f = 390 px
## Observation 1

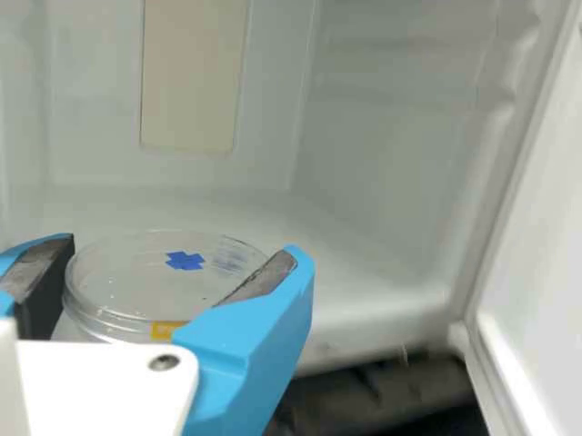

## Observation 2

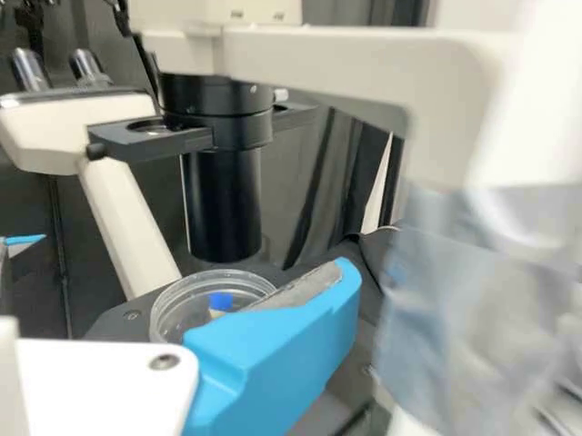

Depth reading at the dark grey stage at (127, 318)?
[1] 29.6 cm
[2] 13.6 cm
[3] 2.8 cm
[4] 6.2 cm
[1] 29.6 cm
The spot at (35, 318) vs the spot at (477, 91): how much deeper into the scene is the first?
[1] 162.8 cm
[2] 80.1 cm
[2] 80.1 cm
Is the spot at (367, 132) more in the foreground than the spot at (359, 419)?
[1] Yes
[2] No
[2] No
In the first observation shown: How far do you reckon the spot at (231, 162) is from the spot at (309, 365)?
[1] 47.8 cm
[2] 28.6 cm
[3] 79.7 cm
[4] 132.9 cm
[2] 28.6 cm
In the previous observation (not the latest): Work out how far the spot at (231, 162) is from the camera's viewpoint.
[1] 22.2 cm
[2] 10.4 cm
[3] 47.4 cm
[3] 47.4 cm
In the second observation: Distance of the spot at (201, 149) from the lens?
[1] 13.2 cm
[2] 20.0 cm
[2] 20.0 cm
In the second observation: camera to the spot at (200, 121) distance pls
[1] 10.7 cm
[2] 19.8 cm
[2] 19.8 cm
